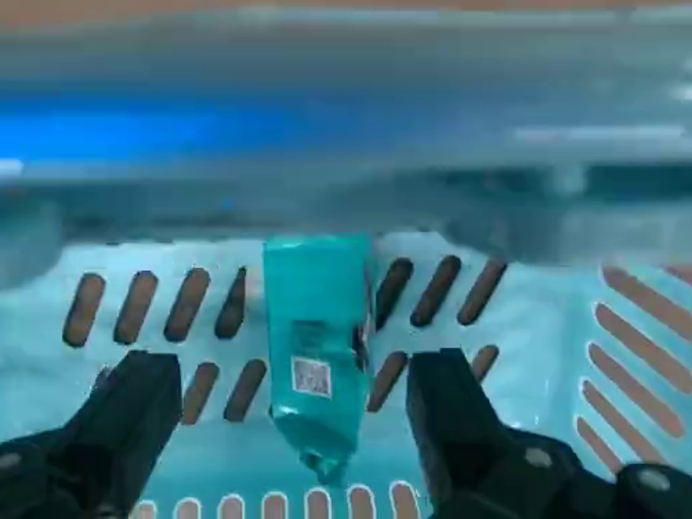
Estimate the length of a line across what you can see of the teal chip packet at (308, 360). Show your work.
Real size ≈ 3.7 cm
Opposite edges: (270, 360), (368, 360)
Size in pixels = 368 - 270 = 98 px
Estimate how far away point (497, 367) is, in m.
0.256
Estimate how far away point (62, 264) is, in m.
0.220
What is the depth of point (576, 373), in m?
0.242
